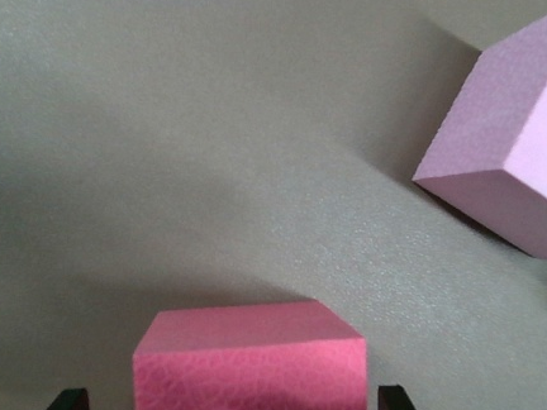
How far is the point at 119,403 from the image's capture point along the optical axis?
0.575ft

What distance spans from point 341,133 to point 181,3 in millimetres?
76

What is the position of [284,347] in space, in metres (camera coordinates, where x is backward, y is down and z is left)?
(-0.125, 0.037, -0.003)

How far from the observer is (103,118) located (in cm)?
17.7

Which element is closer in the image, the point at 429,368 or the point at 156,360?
the point at 156,360

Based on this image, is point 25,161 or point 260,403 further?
point 25,161

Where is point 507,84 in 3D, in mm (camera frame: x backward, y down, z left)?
(-158, -39, -75)

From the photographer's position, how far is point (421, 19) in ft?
0.633

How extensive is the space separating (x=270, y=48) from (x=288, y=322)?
10.1 cm

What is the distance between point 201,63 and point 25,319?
11.2 centimetres

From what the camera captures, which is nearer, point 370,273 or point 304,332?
point 304,332

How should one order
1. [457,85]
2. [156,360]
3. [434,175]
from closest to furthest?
[156,360] < [434,175] < [457,85]

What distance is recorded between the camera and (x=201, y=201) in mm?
181

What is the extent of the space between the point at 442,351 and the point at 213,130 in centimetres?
12.3

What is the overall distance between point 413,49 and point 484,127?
0.053 metres

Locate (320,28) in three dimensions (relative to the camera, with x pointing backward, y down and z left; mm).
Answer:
(-188, -67, -18)

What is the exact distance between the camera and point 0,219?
0.563ft

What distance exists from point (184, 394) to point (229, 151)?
91mm

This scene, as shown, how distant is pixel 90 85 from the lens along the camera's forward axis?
17.7 centimetres

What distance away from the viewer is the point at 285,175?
0.608 ft

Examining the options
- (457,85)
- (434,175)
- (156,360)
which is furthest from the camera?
(457,85)

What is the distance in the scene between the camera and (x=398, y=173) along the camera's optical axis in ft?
0.626

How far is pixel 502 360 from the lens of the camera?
0.640ft
